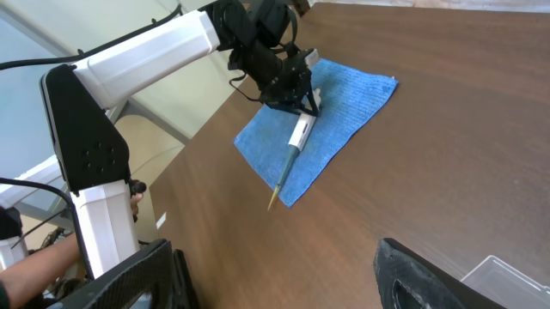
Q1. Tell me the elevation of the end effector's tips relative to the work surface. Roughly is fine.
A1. 13 inches.

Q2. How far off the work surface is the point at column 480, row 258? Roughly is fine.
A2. 0 inches.

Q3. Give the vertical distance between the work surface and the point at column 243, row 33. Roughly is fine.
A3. 10 inches.

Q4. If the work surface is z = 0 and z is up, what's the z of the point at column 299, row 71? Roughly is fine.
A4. 5 inches.

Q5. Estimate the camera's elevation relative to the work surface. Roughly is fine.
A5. 16 inches.

